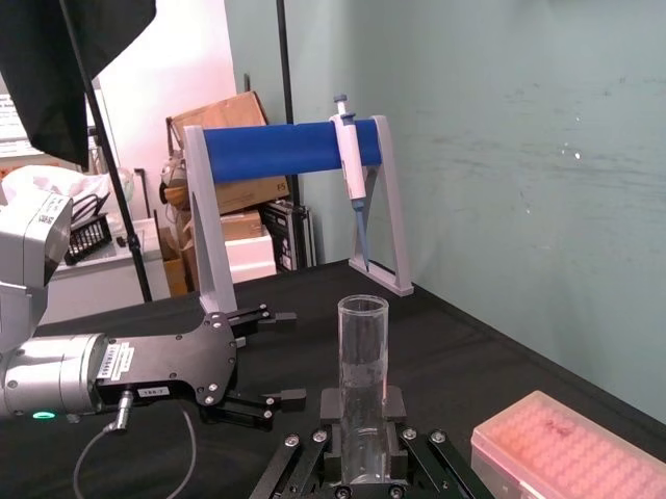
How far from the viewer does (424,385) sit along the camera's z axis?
0.45 metres

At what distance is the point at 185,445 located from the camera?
0.38 m

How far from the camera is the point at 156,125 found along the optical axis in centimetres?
237.2

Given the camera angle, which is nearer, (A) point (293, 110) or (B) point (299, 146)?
(B) point (299, 146)

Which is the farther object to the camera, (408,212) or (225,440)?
(408,212)

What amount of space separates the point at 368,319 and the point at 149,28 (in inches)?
104.26

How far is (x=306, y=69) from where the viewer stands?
5.008 feet

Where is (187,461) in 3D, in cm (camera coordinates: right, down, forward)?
(-13.4, 18.4, 36.4)

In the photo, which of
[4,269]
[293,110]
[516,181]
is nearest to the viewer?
[4,269]

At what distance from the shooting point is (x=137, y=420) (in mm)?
418

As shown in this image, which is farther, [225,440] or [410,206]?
[410,206]

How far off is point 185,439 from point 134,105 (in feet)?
7.83

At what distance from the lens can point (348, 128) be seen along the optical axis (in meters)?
0.56

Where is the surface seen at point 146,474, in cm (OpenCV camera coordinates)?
(-16.6, 19.0, 35.3)

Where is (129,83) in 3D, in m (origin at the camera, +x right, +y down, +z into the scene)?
(-1.153, -0.960, 2.257)

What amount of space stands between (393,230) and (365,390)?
0.50 m

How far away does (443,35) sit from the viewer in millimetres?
888

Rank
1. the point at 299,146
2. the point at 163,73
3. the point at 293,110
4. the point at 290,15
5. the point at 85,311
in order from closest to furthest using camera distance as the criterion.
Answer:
the point at 299,146 → the point at 85,311 → the point at 290,15 → the point at 293,110 → the point at 163,73

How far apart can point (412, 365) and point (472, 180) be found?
55.7cm

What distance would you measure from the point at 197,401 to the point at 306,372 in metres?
0.21

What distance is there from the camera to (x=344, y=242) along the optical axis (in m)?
1.55

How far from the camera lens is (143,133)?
2.35 meters

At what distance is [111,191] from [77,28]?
1.357 feet
